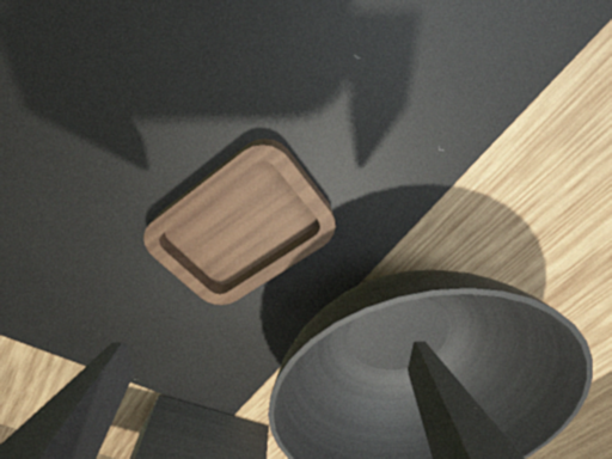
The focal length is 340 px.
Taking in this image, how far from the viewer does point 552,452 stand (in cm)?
148.4

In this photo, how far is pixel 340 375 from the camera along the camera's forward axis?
247 mm

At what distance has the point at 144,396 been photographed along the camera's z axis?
26.7 centimetres

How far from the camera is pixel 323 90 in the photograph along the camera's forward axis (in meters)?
0.162

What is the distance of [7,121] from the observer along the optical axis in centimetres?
16.5

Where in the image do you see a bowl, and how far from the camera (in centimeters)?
(469,334), 23.5 centimeters

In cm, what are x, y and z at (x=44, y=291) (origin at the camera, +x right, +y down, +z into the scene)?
(-16.5, 3.9, 21.4)

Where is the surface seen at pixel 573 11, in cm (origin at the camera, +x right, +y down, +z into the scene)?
(11.8, -9.7, 15.0)

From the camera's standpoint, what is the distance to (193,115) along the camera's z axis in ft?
0.544

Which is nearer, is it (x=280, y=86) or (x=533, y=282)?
(x=280, y=86)

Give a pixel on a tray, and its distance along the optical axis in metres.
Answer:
(242, 224), 0.192 metres

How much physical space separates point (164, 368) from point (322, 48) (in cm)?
23.9

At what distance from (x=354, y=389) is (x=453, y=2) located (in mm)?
243

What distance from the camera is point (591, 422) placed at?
4.538 feet

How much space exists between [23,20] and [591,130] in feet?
0.900

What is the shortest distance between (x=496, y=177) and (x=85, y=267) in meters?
0.246

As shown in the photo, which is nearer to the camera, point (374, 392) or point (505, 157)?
point (505, 157)

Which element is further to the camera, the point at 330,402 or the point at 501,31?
the point at 330,402

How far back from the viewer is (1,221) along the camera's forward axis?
0.624 ft
